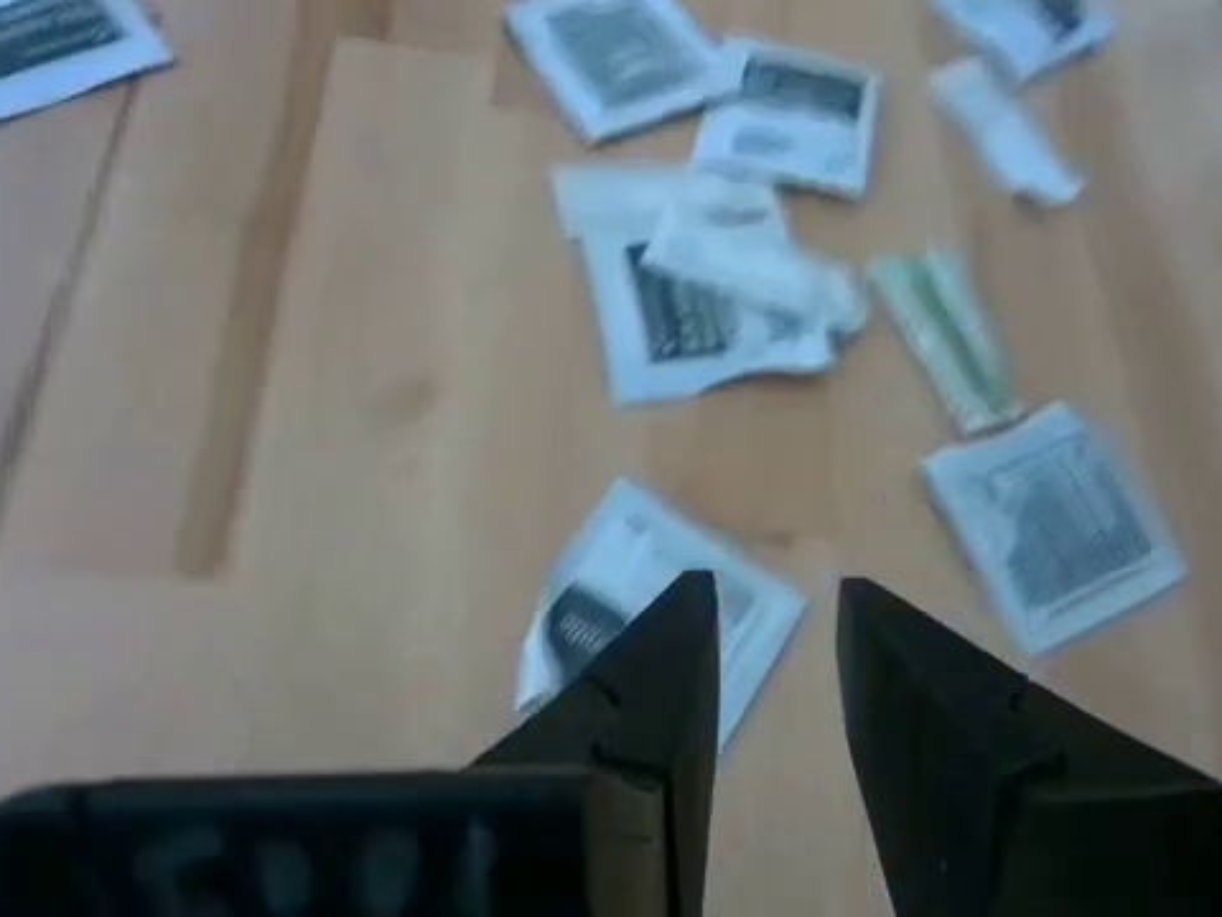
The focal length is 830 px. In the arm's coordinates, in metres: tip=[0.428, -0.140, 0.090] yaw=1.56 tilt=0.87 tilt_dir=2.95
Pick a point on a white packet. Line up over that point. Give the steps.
White packet: at (1062, 533)
Spot straight below the gripper: (689, 718)
Offset right in the picture: about 0.090 m
Offset up in the picture: about 0.047 m
Picture right, in the arm's axes = (cos(yaw), sin(yaw)) = (cos(1.56), sin(1.56)) = (0.011, 1.000)
Picture up, in the arm's axes = (-sin(yaw), cos(yaw)) = (-1.000, 0.011)
Move = offset right * picture right + offset up * picture up = 0.090 * (0.011, 1.000) + 0.047 * (-1.000, 0.011) = (-0.046, 0.091) m
New position = tip + move = (0.428, -0.140) + (-0.046, 0.091) = (0.382, -0.049) m
Distance to move = sqrt((-0.046)^2 + 0.091^2) = 0.102 m
Lined up to begin with (within 0.02 m)? 0.102 >= 0.02, so no
